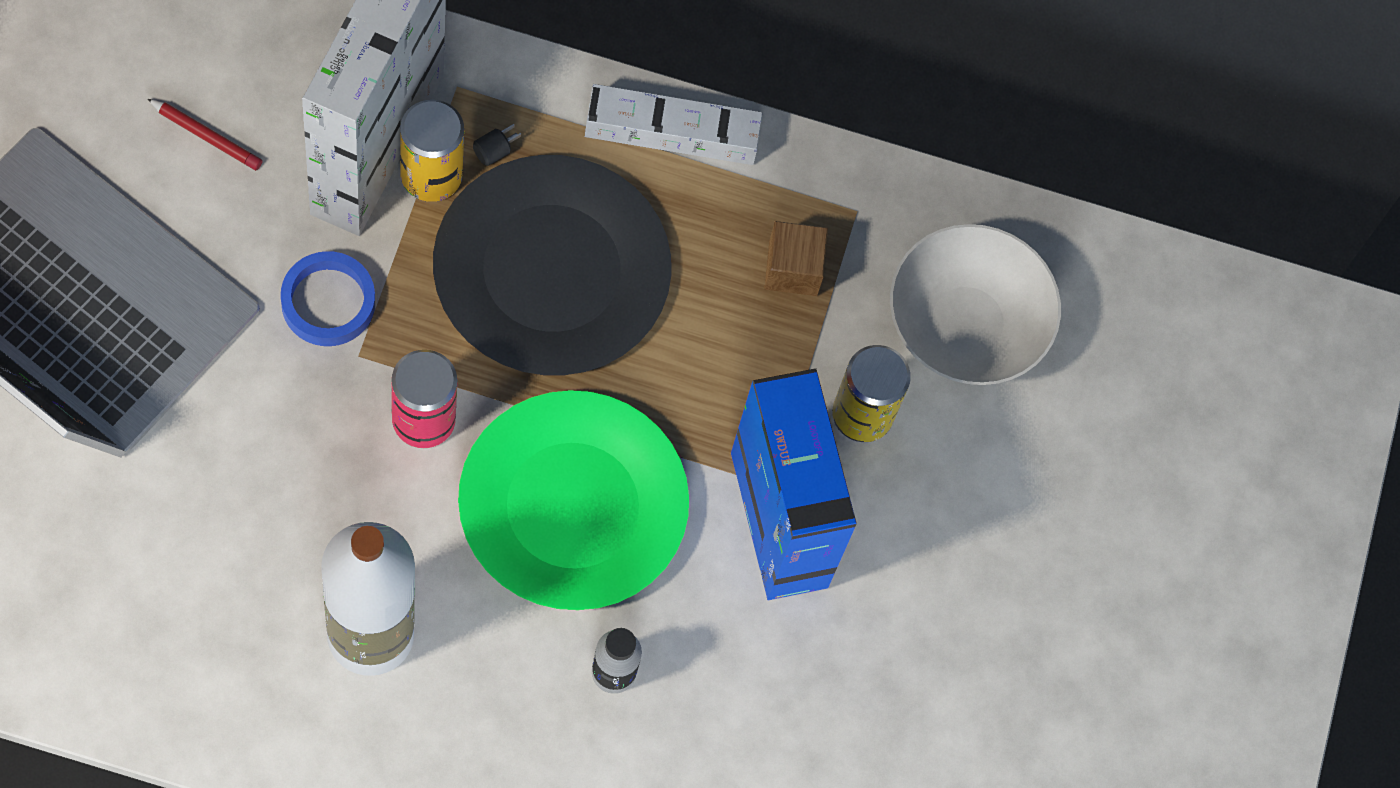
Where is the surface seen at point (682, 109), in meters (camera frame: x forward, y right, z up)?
(3.350, -0.019, 0.305)

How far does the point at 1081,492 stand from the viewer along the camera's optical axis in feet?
10.777

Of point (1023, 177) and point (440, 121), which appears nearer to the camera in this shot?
point (440, 121)

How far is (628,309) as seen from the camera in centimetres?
329.7

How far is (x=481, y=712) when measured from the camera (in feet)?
10.319

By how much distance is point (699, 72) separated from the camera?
13.083 feet

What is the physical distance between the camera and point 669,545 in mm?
3200

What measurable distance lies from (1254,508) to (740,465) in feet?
1.809

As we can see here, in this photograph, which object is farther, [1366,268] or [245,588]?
[1366,268]

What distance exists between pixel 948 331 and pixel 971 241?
10.0cm

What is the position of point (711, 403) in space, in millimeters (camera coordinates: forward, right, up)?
(3280, 12, -10)

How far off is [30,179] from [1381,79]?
150.2 centimetres

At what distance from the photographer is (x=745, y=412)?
313.1cm

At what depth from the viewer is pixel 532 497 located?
3222 millimetres

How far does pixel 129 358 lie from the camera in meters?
3.229

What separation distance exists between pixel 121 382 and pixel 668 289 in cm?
57.8

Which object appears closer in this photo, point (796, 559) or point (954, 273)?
point (796, 559)
